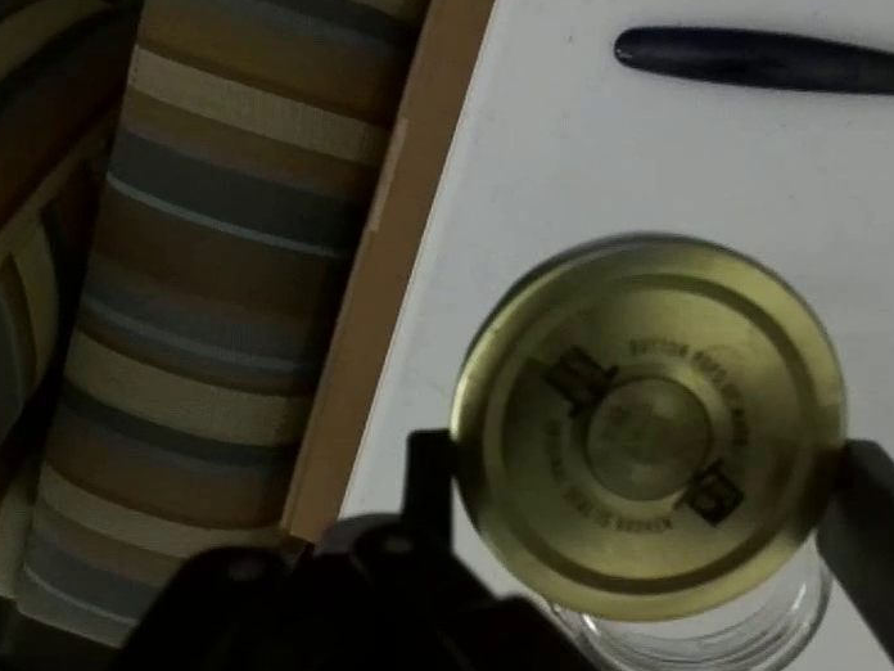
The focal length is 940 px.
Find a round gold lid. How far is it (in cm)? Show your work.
Location: (646, 428)
Edge pixels: (595, 615), (697, 241)
Span in pixels = √((697 - 595)² + (615 - 241)²) = 388 px
Real span ≈ 6.6 cm
Distance from the camera = focal length · real span / span in pixels = 940 · 6.6 / 388 = 16.0 cm
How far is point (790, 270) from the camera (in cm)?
35.3
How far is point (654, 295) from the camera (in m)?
0.155
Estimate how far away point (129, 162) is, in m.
0.420
